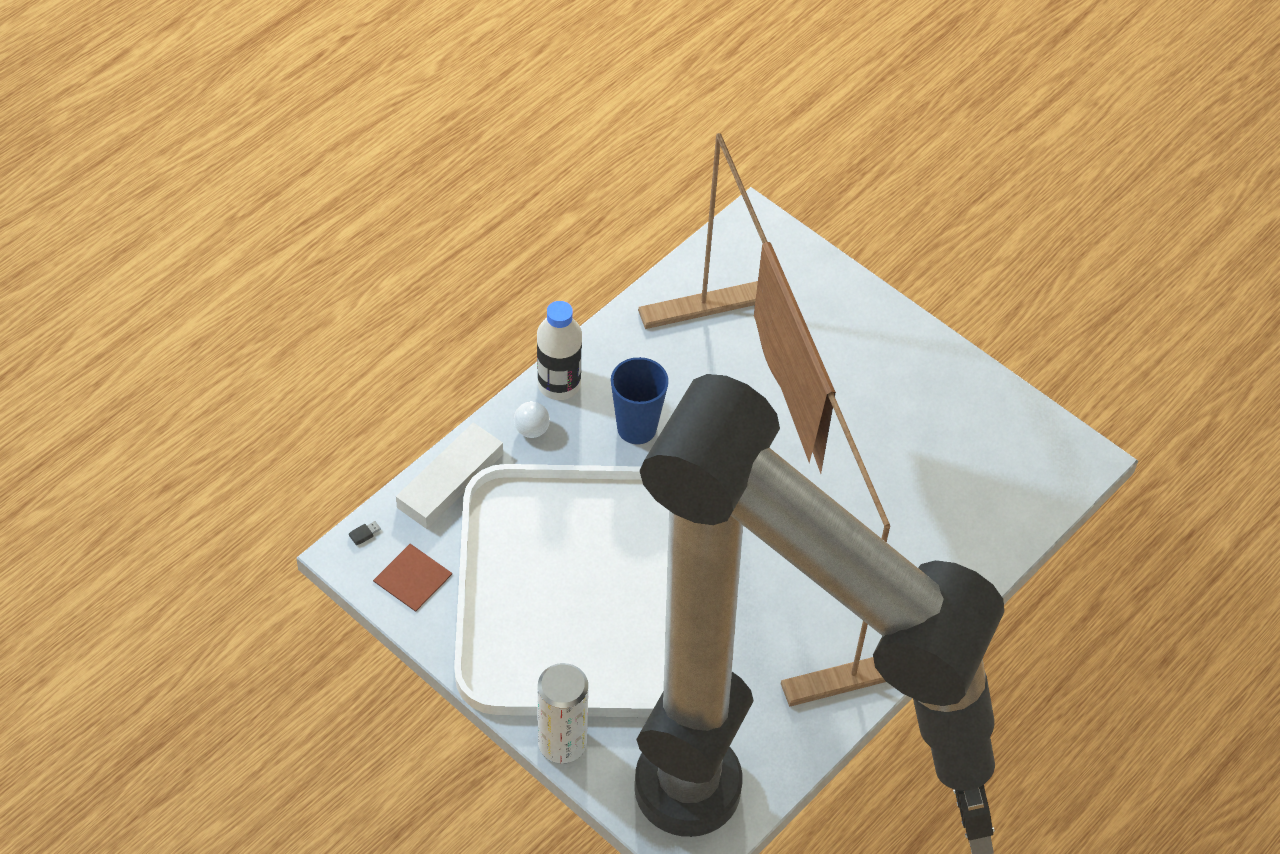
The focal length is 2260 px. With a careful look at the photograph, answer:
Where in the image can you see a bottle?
(559, 353)

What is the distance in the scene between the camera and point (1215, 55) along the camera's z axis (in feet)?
13.371

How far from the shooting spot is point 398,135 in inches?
153.44

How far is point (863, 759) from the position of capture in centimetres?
323.5

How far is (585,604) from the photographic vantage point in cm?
255.6

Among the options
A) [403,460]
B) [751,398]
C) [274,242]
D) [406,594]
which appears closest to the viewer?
[751,398]

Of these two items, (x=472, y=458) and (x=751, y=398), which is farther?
(x=472, y=458)

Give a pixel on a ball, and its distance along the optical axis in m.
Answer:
(531,419), 2.657 m

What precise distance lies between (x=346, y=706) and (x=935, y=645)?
1493mm

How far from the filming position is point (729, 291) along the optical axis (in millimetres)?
2813

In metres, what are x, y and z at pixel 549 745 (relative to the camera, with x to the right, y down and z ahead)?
(-0.097, 0.340, 2.412)

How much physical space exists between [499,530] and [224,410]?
107.1cm

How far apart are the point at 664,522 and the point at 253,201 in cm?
144.4

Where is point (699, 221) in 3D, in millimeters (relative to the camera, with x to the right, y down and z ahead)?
(100, -346, 3808)

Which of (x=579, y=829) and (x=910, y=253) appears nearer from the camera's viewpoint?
(x=579, y=829)

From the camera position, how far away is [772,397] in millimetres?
2736

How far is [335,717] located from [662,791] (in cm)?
97.3

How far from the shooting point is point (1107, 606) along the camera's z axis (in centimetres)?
339.7

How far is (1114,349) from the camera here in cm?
368.0
